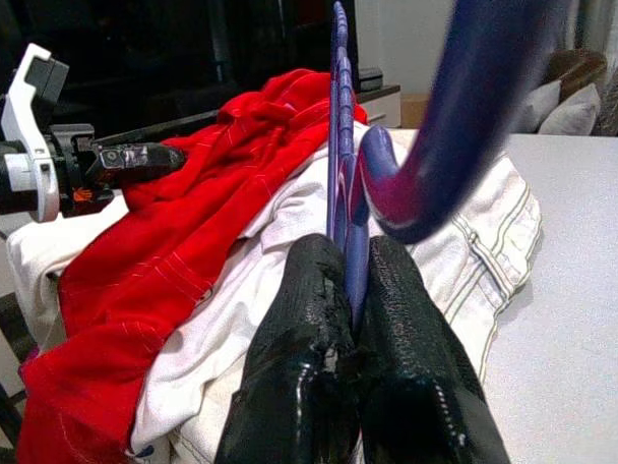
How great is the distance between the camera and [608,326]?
10.96 inches

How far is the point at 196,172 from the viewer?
13.28 inches

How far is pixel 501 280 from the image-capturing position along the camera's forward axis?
0.985 feet

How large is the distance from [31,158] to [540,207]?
47.2 centimetres

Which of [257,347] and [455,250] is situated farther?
[455,250]

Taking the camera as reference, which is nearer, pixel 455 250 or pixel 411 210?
pixel 411 210

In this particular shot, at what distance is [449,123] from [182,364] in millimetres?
262

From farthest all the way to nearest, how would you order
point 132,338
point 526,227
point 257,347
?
point 526,227 → point 132,338 → point 257,347

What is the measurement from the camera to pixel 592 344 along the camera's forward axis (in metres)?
0.265

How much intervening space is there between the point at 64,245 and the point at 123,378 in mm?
299

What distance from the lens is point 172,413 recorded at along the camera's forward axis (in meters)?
0.253

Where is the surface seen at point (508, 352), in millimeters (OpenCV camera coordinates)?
(130, 78, 269)

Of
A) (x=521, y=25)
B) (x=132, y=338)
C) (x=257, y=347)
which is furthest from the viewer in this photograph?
(x=132, y=338)

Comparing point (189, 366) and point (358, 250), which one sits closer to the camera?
point (358, 250)

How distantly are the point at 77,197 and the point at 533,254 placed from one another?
1.224 ft

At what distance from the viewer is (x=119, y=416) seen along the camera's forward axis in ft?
0.869

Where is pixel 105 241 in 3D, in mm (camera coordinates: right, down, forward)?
(-152, 7, 310)

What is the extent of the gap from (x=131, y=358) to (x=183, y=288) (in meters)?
0.053

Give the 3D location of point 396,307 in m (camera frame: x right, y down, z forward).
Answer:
(0.014, 0.012, 0.068)

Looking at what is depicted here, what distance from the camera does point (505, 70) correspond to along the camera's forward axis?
0.139 feet

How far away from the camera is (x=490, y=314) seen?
29.0 cm

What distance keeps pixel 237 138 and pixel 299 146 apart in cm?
6.0

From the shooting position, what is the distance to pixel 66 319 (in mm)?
330
